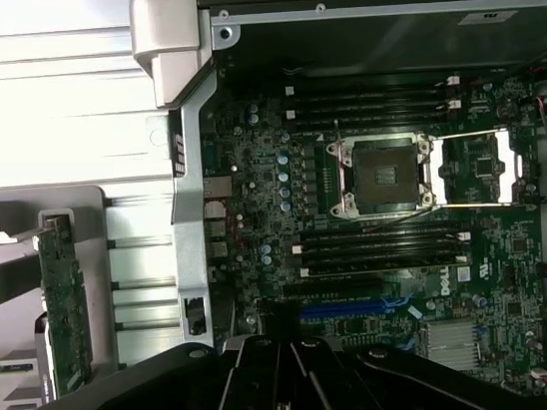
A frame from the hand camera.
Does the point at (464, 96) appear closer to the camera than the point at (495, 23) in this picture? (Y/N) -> N.
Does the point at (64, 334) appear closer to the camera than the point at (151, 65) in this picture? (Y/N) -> N.
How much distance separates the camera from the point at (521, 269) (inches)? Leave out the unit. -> 14.6
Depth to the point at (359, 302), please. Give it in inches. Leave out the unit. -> 14.2
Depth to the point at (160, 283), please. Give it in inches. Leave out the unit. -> 14.5
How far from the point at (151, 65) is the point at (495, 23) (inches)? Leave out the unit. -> 8.7
